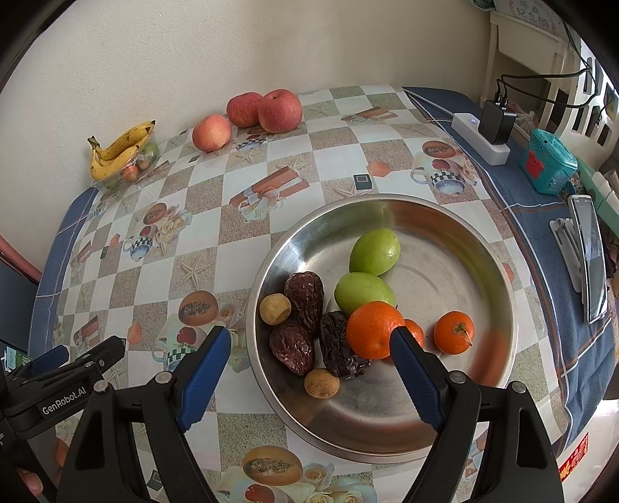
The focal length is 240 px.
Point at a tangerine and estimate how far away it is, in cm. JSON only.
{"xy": [372, 322], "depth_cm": 14.1}
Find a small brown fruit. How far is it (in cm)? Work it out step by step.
Pixel: (276, 308)
Endpoints: (260, 316), (289, 301)
Apparent span = sqrt((289 - 260)**2 + (316 - 301)**2) = 33 px
Physical span ~ 2.5 cm
Depth = focal length * physical span / apparent span = 240 * 2.5 / 33 = 18.2 cm
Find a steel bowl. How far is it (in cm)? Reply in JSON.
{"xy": [445, 269], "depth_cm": 20.1}
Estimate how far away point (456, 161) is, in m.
0.253
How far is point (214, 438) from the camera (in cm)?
16.3
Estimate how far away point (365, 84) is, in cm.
40.1
